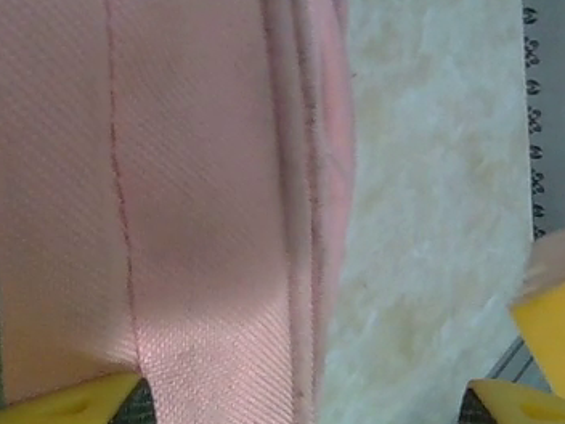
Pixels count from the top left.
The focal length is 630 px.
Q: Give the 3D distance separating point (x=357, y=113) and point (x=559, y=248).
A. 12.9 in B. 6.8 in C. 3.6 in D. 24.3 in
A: B.
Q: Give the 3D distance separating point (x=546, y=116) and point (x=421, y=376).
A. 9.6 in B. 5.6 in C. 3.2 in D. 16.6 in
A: A.
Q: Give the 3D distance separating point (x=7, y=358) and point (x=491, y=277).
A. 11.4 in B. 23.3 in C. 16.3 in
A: C.
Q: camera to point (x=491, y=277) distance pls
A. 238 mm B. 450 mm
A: B.
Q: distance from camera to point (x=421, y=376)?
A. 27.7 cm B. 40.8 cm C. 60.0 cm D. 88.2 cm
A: B.
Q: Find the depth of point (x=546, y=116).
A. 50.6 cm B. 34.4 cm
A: A.
